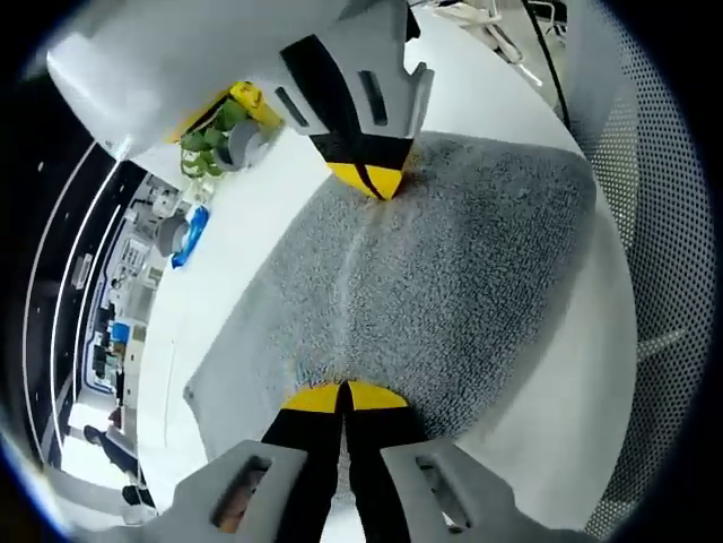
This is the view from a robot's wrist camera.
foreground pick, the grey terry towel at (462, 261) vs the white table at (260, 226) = The grey terry towel.
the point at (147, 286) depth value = 1.87 metres.
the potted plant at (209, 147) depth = 0.45 metres.
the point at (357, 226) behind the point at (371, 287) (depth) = 0.02 metres.
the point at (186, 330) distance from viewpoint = 0.33 metres.
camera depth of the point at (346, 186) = 0.17 metres.
